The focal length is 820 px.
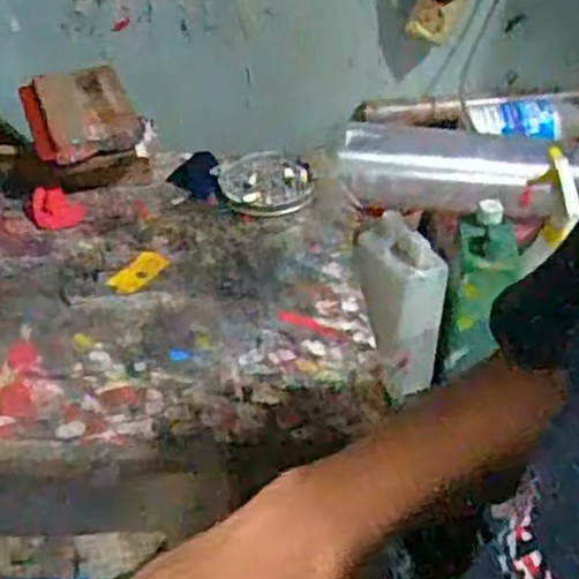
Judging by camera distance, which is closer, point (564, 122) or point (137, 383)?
point (137, 383)

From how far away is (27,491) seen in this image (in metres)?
0.549

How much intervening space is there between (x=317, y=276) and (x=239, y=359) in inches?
4.87

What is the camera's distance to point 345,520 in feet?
1.278

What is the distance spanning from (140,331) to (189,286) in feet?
0.228

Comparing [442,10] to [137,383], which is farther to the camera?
[442,10]

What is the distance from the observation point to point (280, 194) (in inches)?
31.78

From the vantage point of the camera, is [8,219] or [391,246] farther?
[391,246]

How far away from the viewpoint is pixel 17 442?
0.573 metres

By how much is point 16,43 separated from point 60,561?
0.795m

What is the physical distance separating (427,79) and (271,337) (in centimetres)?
63.3

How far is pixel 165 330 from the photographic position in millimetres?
670

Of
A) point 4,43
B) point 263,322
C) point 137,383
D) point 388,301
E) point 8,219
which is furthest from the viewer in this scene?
point 4,43

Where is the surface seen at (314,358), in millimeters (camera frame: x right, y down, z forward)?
(18, 53, 661)

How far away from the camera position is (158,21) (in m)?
1.064

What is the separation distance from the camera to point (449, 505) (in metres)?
0.393

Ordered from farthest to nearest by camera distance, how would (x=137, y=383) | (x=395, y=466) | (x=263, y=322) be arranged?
1. (x=263, y=322)
2. (x=137, y=383)
3. (x=395, y=466)

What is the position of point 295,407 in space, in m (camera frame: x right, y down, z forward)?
(0.003, 0.087, 0.621)

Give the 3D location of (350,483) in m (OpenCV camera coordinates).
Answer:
(0.027, 0.090, 0.398)

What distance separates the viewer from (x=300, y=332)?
68.1cm

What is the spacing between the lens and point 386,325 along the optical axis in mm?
910

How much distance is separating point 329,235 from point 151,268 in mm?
170

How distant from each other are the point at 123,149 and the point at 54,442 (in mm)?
312
